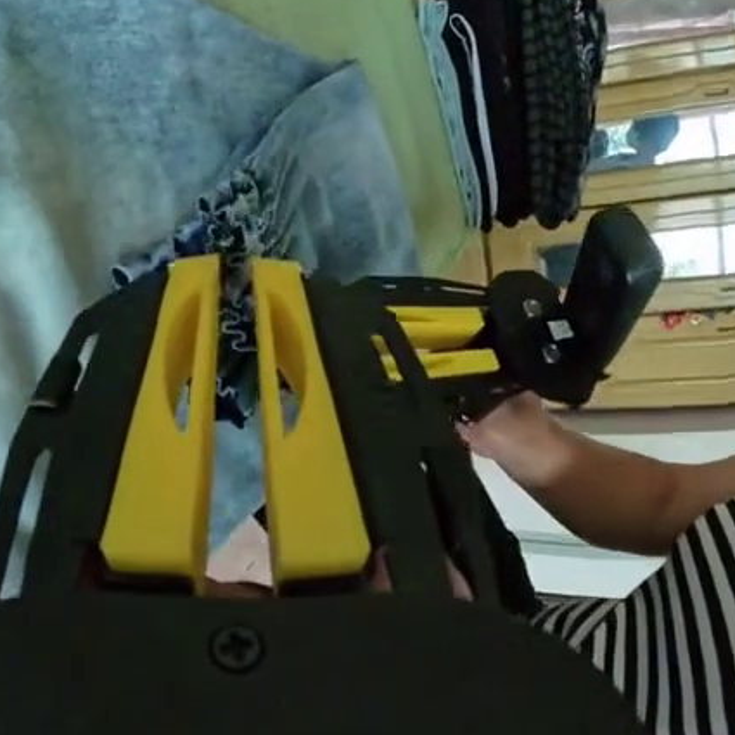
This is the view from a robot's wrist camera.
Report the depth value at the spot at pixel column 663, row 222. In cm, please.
144.4 cm
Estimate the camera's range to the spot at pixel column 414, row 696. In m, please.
0.052 m
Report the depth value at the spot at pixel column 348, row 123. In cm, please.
40.3 cm
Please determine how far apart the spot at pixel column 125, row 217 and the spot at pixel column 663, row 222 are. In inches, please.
66.9 in
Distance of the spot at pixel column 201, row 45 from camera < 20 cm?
nope
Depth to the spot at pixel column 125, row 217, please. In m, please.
0.220 m
